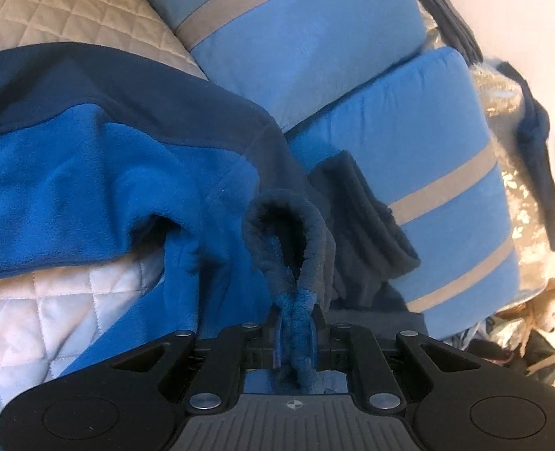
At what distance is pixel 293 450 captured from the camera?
4.5 cm

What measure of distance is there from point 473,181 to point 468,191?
0.067ft

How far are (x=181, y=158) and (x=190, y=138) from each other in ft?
0.076

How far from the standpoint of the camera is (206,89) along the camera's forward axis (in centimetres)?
28.6

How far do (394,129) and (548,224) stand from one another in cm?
52.2

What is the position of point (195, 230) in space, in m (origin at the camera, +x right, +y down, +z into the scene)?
(-0.060, 0.003, 0.217)

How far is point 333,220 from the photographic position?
0.431 m

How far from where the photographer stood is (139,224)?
20.7cm

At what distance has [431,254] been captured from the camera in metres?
0.495

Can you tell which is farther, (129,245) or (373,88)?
(373,88)

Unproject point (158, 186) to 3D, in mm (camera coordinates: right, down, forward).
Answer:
(-87, -29, 210)

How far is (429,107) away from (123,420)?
48.4cm

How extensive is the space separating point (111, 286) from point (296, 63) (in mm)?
339

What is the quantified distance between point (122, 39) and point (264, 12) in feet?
0.589

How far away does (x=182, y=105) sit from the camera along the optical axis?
10.75 inches

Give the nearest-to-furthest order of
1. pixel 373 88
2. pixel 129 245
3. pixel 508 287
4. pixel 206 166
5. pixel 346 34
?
pixel 129 245 → pixel 206 166 → pixel 346 34 → pixel 373 88 → pixel 508 287

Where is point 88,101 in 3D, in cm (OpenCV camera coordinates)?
(-16.1, -10.6, 20.6)

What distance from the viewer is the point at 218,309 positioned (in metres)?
0.272

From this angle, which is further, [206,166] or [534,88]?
[534,88]

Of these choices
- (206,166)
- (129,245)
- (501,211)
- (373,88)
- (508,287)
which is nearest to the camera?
(129,245)

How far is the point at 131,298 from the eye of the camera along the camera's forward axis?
216mm

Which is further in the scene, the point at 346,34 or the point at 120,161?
the point at 346,34

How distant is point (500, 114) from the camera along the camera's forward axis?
0.460m
